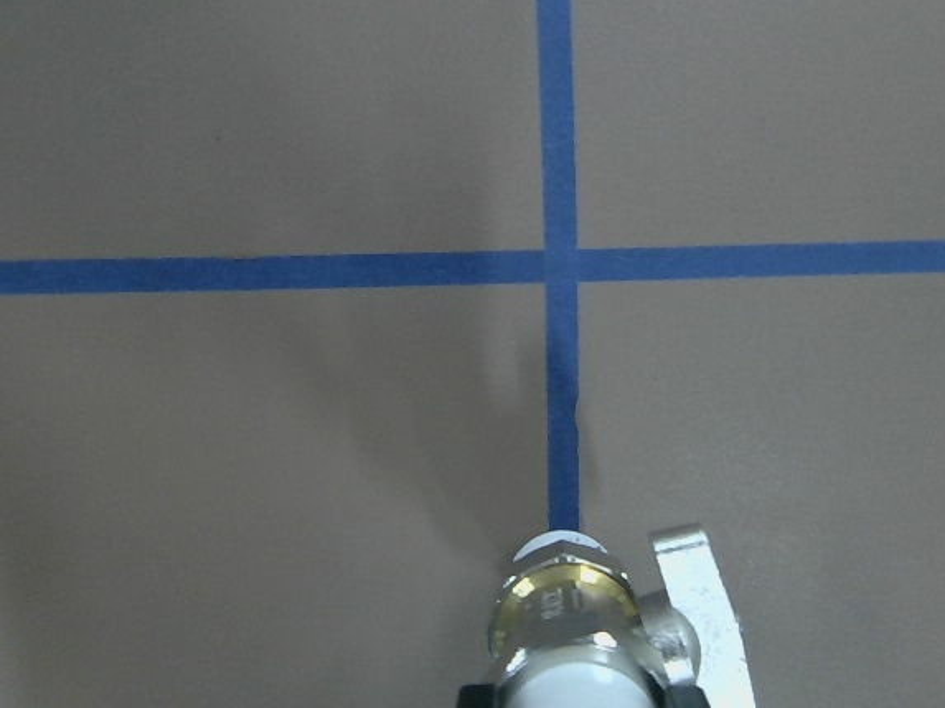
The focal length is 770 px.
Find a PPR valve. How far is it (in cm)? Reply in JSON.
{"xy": [573, 641], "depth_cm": 16.5}
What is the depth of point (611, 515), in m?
0.24
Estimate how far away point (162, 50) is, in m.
0.21
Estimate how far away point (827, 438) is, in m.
0.24
